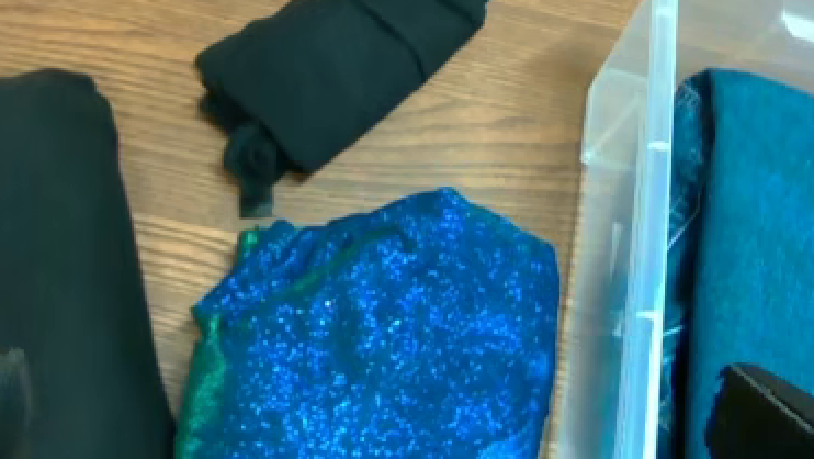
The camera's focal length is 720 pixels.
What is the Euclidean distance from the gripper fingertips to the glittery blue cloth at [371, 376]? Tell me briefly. About 23.6cm from the glittery blue cloth.
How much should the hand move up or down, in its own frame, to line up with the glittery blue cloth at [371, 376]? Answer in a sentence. Shift 16.5cm down.
